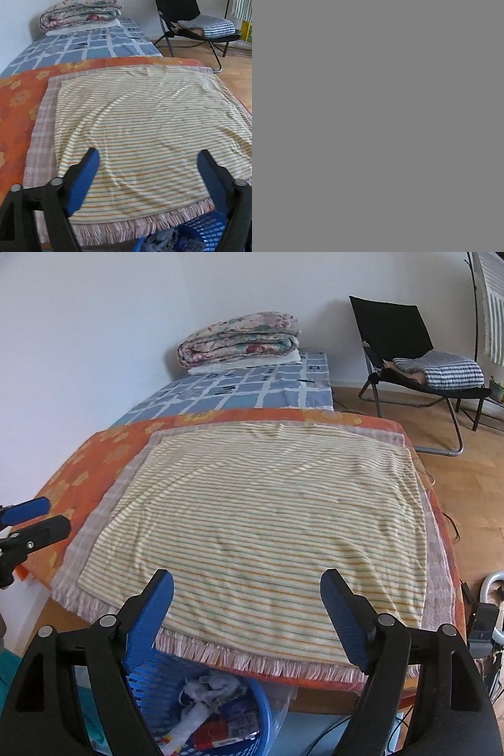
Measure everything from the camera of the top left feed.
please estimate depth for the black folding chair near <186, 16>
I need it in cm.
121.9 cm, roughly.
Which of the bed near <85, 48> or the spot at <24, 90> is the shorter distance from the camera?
The closer one is the spot at <24, 90>.
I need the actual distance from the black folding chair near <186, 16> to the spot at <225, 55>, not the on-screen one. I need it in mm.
Close to 749 mm.
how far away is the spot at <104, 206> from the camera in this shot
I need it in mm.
It's 252 mm away.
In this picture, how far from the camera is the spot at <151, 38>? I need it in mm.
1719 mm from the camera.
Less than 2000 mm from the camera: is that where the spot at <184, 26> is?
yes
